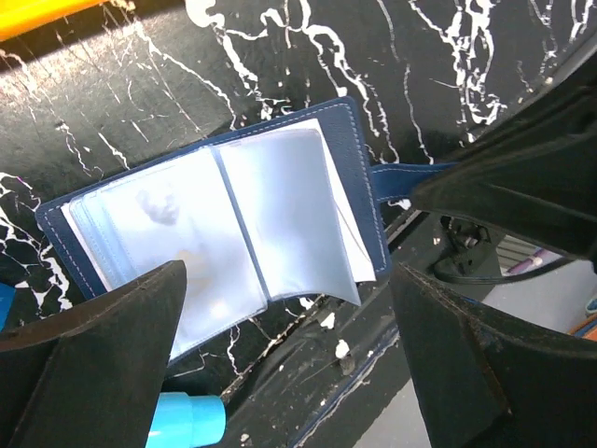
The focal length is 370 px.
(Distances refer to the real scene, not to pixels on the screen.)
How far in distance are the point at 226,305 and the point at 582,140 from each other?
175 mm

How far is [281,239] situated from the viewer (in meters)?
0.203

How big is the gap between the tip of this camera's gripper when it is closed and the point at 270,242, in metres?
0.057

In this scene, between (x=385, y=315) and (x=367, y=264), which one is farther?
(x=385, y=315)

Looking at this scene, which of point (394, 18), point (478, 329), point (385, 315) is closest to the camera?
point (478, 329)

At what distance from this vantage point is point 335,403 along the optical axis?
0.280 meters

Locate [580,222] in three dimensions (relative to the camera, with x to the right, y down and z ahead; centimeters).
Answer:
(12.6, -0.2, 15.7)

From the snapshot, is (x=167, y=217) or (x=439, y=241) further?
(x=439, y=241)

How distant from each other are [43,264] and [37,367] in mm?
120

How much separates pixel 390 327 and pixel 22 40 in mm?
289

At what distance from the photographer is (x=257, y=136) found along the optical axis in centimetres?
18.2

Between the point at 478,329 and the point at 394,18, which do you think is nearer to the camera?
the point at 478,329

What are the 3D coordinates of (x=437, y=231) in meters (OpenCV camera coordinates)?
(0.122, 0.003, 0.304)

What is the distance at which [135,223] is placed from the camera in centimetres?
16.9

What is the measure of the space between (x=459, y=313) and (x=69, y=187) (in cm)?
16.2

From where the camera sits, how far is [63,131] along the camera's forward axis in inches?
6.14

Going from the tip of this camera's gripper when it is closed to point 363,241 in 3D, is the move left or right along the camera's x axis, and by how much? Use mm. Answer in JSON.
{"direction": "right", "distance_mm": 41}

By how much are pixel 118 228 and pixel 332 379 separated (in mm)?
195

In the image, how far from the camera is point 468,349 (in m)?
0.085

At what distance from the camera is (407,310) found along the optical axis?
0.425ft

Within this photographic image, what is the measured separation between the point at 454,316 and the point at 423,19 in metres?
0.227

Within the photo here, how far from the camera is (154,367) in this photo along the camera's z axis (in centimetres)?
11.7

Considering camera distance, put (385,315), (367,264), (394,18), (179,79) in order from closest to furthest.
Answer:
(179,79) → (367,264) → (394,18) → (385,315)

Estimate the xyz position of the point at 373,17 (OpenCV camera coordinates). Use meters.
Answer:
(0.050, -0.129, 0.223)

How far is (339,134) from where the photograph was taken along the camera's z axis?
0.179 metres

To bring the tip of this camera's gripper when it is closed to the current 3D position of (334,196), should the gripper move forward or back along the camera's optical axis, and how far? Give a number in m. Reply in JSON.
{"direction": "forward", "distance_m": 0.035}

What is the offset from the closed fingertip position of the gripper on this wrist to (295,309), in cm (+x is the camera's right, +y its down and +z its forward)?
(0.4, 3.6, 9.2)
